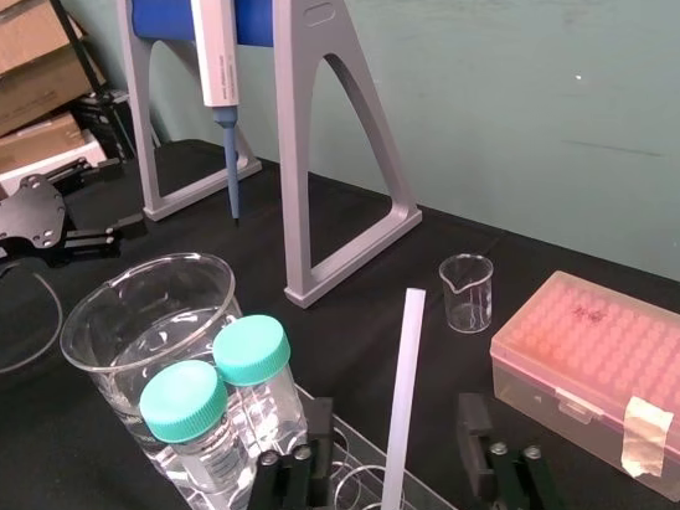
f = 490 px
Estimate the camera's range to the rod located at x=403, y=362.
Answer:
about 17.4 cm
